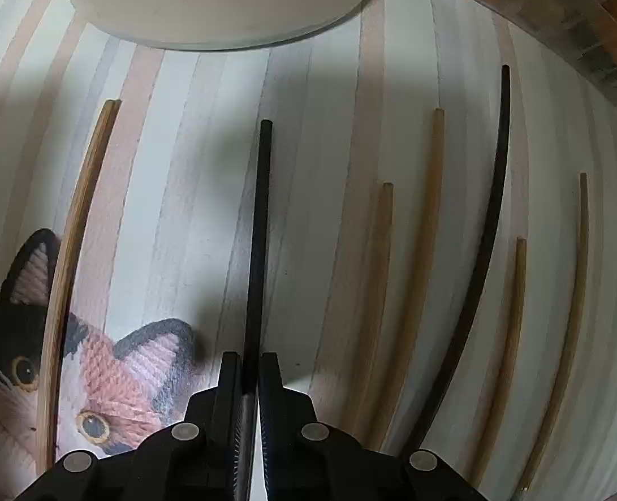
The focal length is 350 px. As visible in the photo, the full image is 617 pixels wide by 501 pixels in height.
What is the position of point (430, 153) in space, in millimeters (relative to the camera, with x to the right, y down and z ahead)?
(57, -45, 151)

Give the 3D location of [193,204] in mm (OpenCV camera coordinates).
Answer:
(-45, -19, 132)

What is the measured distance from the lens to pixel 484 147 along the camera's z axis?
0.514 feet

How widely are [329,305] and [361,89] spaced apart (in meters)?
0.097

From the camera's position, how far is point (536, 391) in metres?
0.157

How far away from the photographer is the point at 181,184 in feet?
0.432

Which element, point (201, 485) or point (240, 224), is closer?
point (201, 485)

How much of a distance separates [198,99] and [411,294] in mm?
123

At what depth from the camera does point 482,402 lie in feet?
0.499

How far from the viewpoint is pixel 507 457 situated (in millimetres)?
153

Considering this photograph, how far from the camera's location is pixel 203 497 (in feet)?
0.194

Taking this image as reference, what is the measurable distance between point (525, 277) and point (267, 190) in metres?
0.137

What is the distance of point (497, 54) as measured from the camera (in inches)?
6.43

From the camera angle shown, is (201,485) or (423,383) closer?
(201,485)

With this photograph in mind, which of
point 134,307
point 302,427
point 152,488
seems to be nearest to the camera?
point 152,488

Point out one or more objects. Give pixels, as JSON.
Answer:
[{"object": "black chopstick", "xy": [260, 252]}]

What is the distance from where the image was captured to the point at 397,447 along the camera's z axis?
14.4 centimetres

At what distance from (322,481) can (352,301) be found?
0.085m
